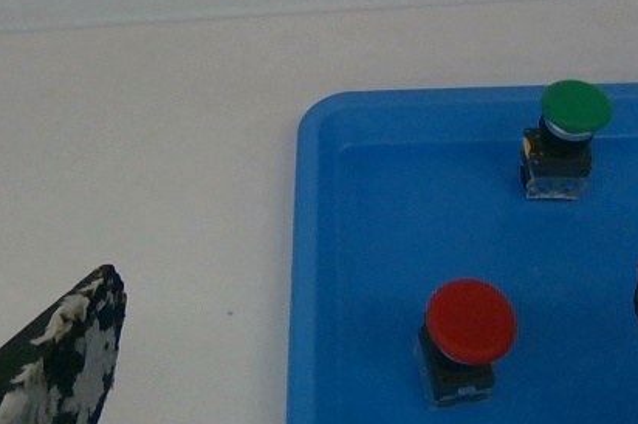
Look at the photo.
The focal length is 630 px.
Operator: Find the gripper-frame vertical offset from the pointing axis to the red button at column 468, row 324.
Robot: Down 12.8 cm
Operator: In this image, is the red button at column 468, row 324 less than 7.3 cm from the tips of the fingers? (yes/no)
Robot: No
